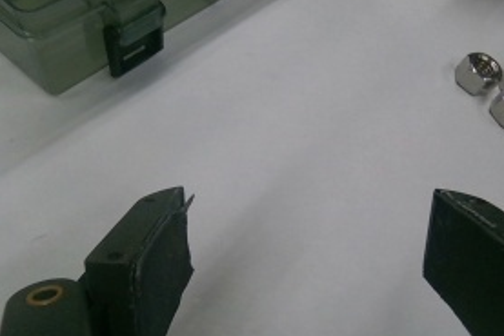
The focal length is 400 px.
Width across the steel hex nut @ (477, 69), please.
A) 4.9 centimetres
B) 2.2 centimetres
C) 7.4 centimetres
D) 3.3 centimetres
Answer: B) 2.2 centimetres
